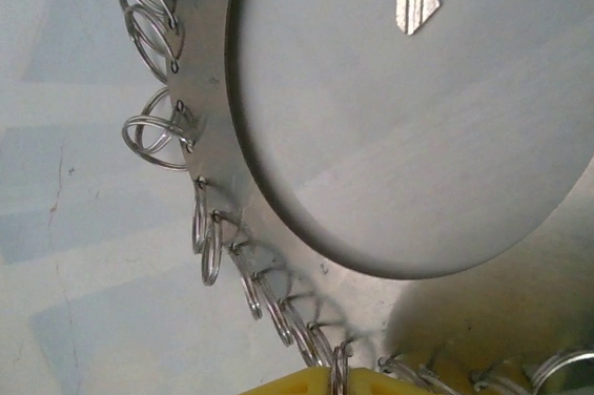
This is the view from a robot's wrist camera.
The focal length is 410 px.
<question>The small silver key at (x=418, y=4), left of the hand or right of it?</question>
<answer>Right, that's it.</answer>
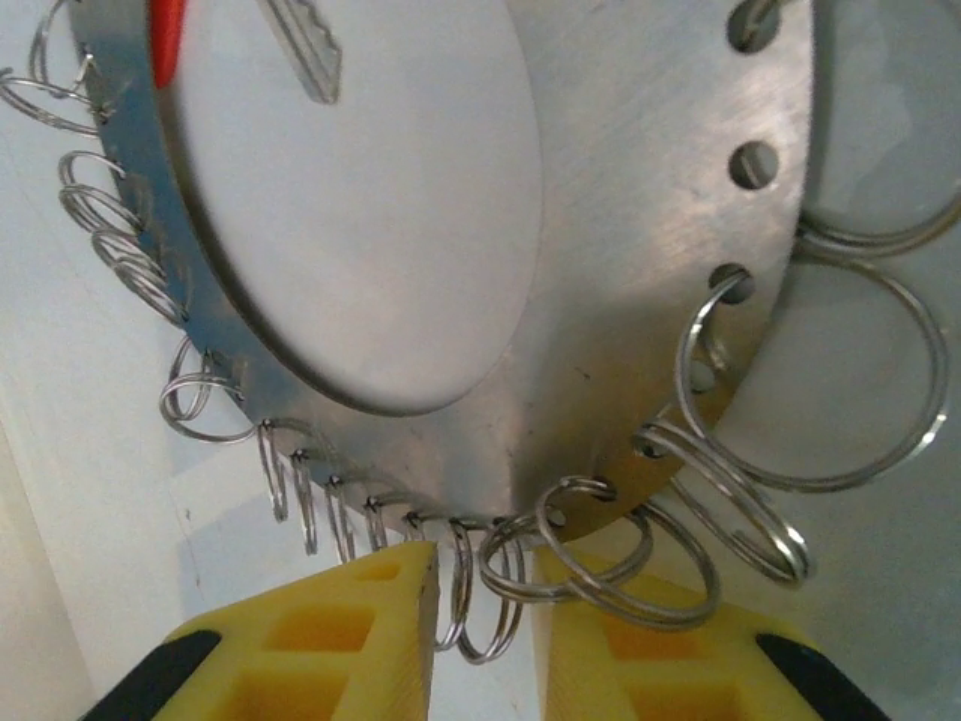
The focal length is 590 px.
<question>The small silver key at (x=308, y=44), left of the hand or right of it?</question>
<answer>Left, that's it.</answer>
